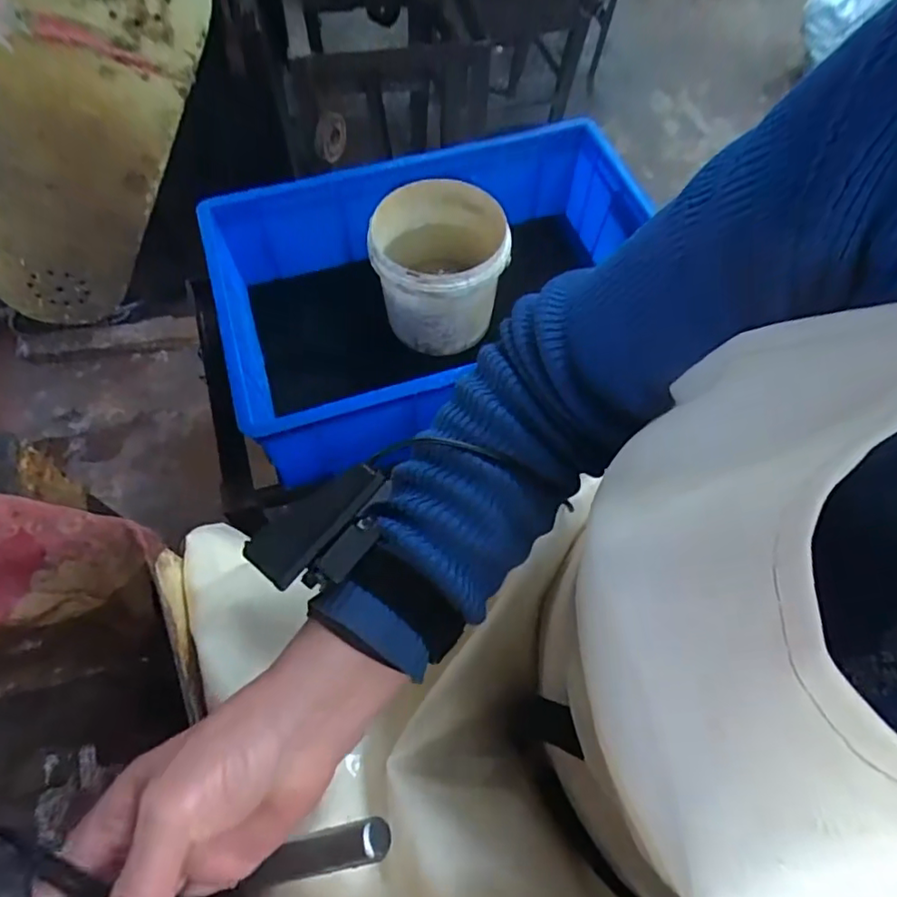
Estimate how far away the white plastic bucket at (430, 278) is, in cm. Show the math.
Edges: (439, 179), (439, 355)
Real size ≈ 21.8 cm
Apparent size = 355 − 179 = 176 px
Focal length ≈ 590 px
Depth = focal length × real size / apparent size = 590 × 21.8 / 176 = 73.1 cm
